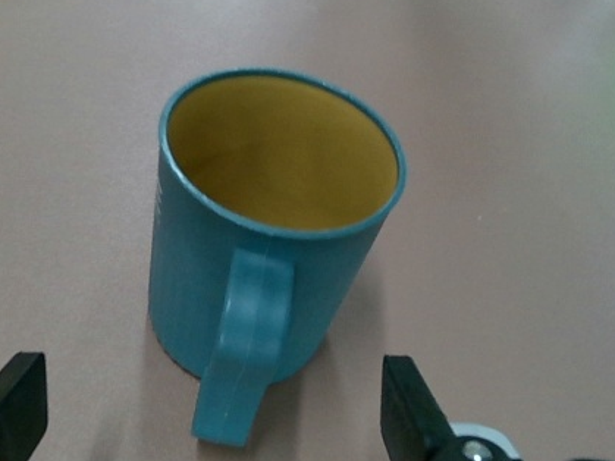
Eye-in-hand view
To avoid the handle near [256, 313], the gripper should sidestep left.
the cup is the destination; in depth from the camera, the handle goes farther
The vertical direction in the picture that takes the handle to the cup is up.
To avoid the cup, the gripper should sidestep left.
